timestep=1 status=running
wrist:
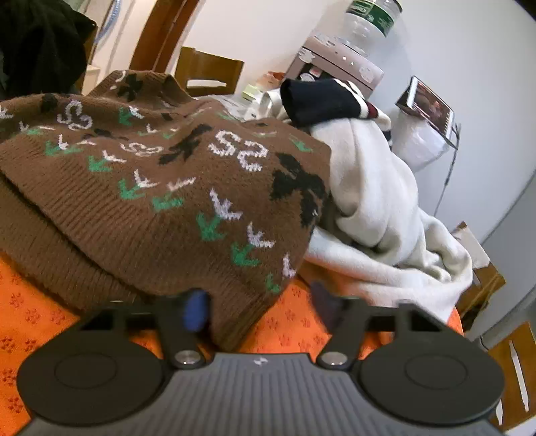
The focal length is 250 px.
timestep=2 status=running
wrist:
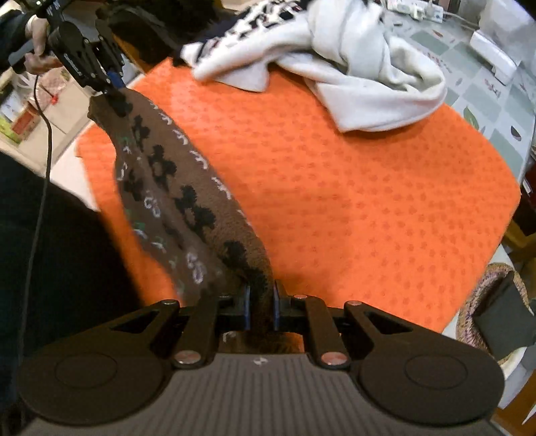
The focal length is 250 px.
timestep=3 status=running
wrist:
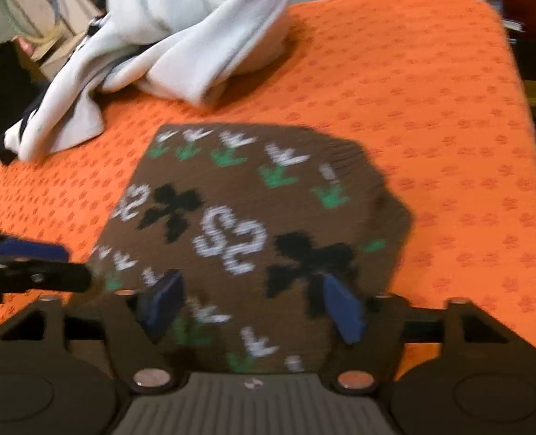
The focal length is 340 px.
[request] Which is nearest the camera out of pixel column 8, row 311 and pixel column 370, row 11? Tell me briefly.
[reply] Pixel column 8, row 311.
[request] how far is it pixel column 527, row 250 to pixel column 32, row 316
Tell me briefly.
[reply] About 253 millimetres apart.
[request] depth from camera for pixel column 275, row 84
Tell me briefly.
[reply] Looks like 337 millimetres.
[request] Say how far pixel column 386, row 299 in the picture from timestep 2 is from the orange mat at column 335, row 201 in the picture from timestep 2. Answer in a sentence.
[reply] That's roughly 151 millimetres.
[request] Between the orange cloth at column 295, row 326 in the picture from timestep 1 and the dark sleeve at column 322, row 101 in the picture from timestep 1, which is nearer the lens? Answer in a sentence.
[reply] That would be the orange cloth.
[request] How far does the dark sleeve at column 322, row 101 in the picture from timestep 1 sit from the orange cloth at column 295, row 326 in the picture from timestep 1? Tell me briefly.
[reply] 245 millimetres or so.
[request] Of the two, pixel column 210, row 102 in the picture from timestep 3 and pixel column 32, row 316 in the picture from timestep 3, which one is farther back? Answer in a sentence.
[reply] Pixel column 210, row 102 in the picture from timestep 3 lies farther out.
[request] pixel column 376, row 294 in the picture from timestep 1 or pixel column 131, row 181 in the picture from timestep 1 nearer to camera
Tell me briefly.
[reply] Pixel column 131, row 181 in the picture from timestep 1.
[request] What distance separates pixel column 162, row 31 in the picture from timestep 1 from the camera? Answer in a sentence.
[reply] I'd say 2537 millimetres.
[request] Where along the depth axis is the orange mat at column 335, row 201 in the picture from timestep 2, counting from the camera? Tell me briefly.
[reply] 331 millimetres.
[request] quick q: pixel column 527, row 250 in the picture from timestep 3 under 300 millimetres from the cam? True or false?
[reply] true
